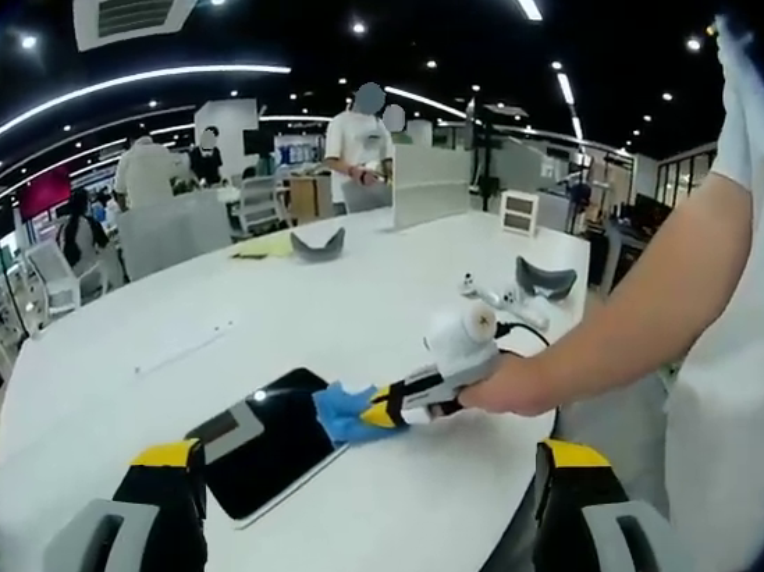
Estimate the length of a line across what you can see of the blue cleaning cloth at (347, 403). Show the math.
Physical size ~ 8.7 cm
Opposite edges: (335, 383), (370, 440)
Size in pixels = sqrt((370 - 335)**2 + (440 - 383)**2) = 67 px
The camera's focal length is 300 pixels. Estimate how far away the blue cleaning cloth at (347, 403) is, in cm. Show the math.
Depth = focal length * physical size / size in pixels = 300 * 8.7 / 67 = 39.0 cm
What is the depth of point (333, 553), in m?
0.22
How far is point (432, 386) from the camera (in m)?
0.32
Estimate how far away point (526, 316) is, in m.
0.57
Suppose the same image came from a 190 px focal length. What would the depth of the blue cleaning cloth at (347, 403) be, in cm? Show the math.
Depth = focal length * physical size / size in pixels = 190 * 8.7 / 67 = 24.7 cm
